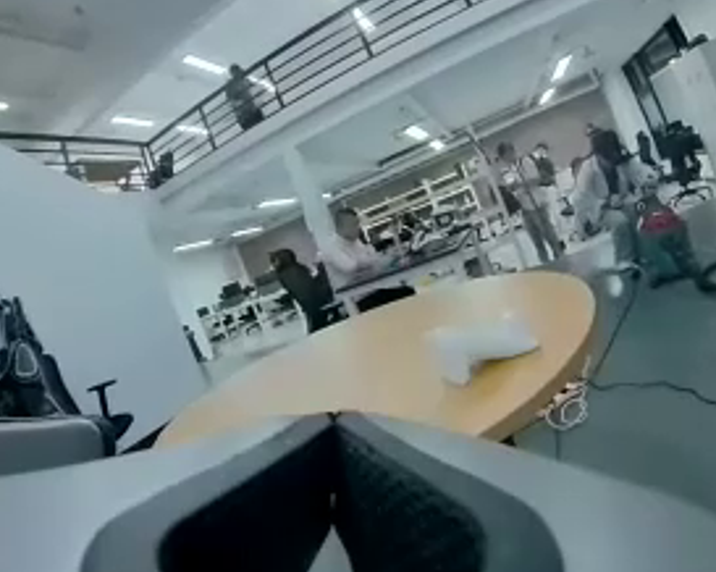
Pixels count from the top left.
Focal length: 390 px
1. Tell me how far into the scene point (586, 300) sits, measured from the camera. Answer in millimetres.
around 627 millimetres
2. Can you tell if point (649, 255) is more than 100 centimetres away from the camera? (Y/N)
Y
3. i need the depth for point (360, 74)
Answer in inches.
around 132.5 inches
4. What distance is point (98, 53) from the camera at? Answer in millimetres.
around 3816 millimetres
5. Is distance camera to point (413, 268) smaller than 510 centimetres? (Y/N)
Y
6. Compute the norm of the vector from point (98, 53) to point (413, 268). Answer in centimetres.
around 480.1 centimetres
